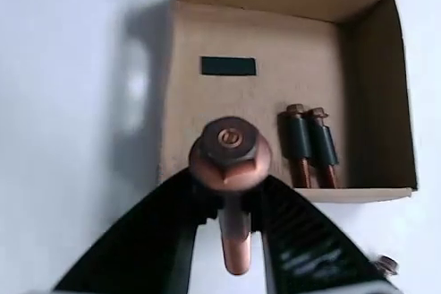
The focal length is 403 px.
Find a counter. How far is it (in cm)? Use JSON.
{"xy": [53, 82], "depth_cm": 31.5}
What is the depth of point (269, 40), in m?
0.376
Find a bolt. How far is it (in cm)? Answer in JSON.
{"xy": [229, 154], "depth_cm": 11.2}
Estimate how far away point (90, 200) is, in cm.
29.6
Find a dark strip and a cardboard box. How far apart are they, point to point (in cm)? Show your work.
Dark strip: at (228, 67), depth ≈ 35.6 cm
Cardboard box: at (369, 82), depth ≈ 37.2 cm
Offset across the image ≈ 13.0 cm
Depth offset = 37.2 - 35.6 = 1.6 cm
Distance = sqrt(offset across the image^2 + depth offset^2) = sqrt(13.0^2 + 1.6^2) = 13.1 cm
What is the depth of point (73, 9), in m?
0.339
